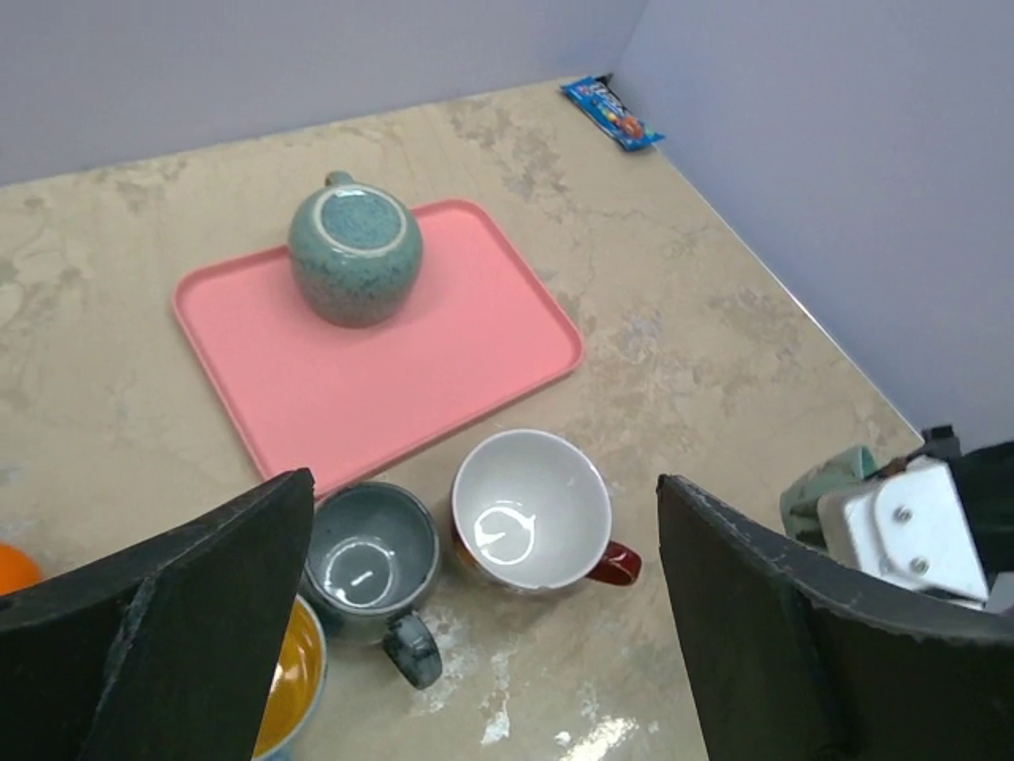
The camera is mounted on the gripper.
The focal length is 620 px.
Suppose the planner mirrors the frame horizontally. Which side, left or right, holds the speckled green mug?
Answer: Right.
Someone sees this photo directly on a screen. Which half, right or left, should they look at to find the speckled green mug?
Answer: Left.
